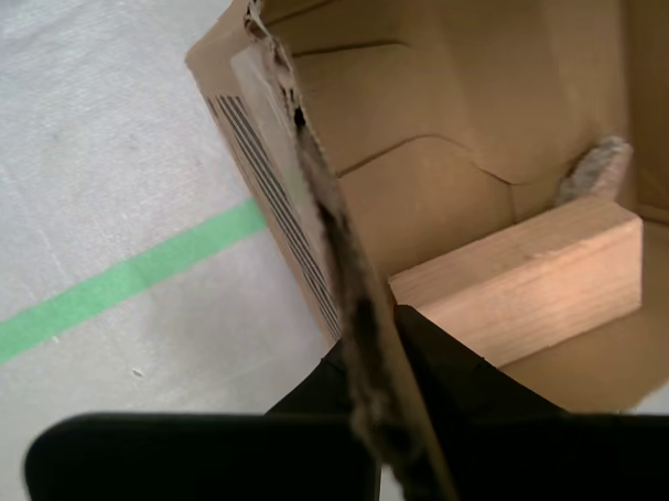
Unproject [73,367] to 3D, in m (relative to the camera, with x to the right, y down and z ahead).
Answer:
(-0.142, 0.064, 0.236)

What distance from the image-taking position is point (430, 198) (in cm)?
24.8

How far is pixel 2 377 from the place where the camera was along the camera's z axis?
229mm

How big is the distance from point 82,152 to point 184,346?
0.393 ft

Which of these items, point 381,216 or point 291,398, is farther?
point 381,216

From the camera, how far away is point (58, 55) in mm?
232

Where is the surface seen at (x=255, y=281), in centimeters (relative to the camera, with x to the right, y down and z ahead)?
(-4.7, 1.8, 25.6)

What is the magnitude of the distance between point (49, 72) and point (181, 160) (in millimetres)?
79

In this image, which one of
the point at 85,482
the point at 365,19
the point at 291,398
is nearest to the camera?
the point at 85,482

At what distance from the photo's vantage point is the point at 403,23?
22.8cm

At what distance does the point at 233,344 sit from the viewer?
0.254 meters

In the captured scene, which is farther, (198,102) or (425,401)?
(198,102)

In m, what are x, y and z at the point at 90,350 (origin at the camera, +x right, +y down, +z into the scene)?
(-0.133, 0.055, 0.238)

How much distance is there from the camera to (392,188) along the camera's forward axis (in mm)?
244

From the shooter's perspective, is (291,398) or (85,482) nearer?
(85,482)

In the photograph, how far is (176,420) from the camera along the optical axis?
0.115 feet

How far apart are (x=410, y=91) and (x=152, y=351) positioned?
204mm

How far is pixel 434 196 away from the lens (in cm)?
24.8

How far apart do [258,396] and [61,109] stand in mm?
193

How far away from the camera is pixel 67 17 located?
0.762 ft

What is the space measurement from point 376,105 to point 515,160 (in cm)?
8.8

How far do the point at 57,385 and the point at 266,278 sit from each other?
12.5 cm

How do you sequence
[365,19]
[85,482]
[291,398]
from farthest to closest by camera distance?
1. [365,19]
2. [291,398]
3. [85,482]
